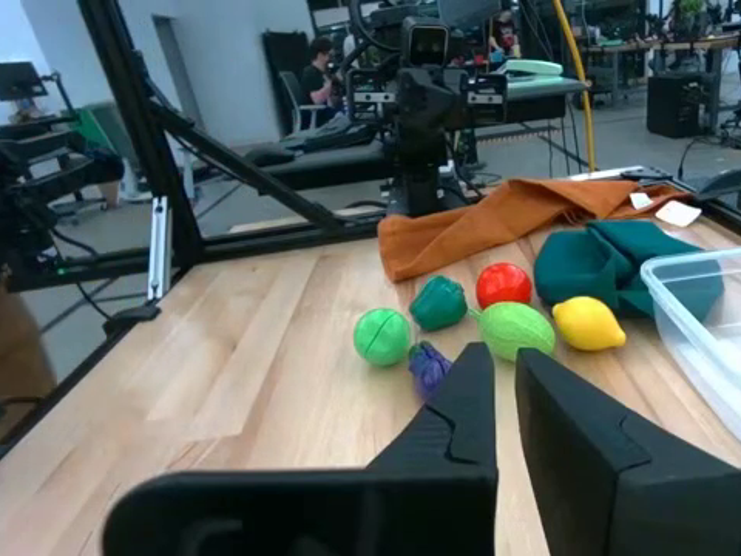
Q: The dark green cloth near 612,252 doesn't move. Which way, right or left, does the bright green toy produce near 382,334 need to travel in the image to reach it?
A: Right
Q: In terms of width, is the bright green toy produce larger than 6cm?
A: No
